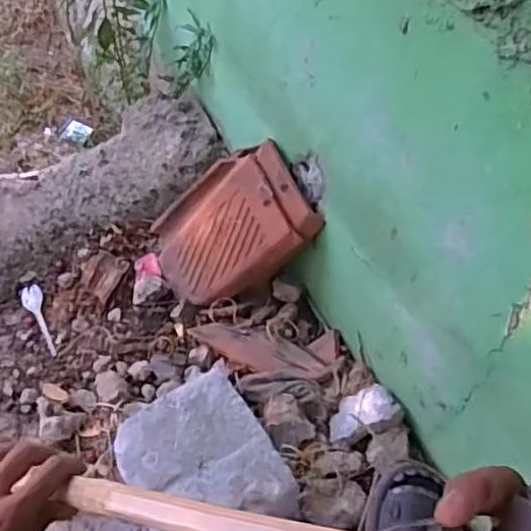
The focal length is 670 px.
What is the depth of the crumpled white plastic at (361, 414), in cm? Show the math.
Endpoints: (329, 437), (401, 407)
True size ≈ 11.7 cm
Size in pixels = √((401 - 329)² + (437 - 407)²) = 78 px
Depth = focal length × true size / size in pixels = 670 × 11.7 / 78 = 100.5 cm
